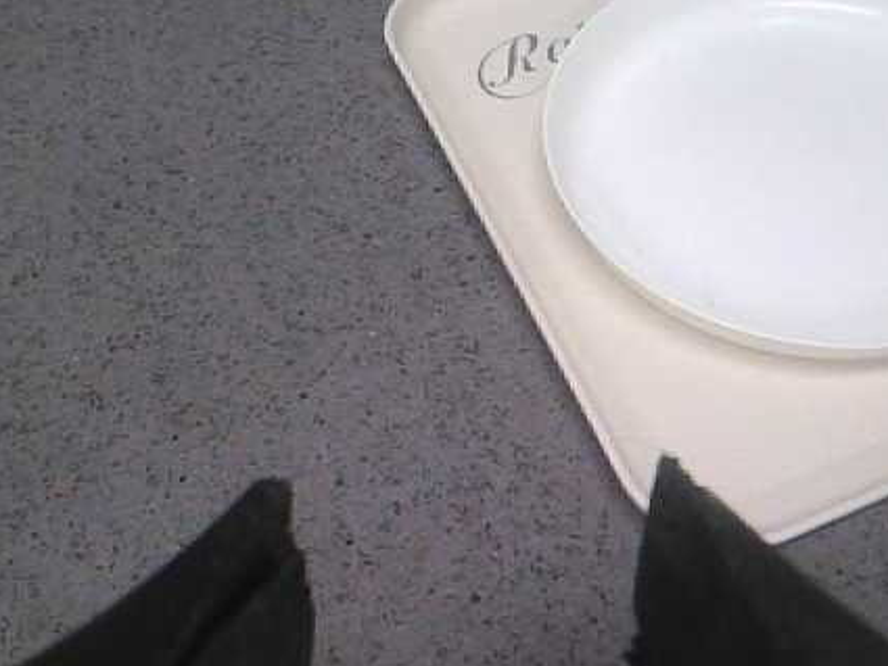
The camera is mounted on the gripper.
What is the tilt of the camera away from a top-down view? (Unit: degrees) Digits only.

34

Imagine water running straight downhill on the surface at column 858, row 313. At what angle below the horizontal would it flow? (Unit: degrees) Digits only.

1

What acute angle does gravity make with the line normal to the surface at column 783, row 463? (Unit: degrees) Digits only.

0

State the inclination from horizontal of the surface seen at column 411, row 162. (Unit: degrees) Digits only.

0

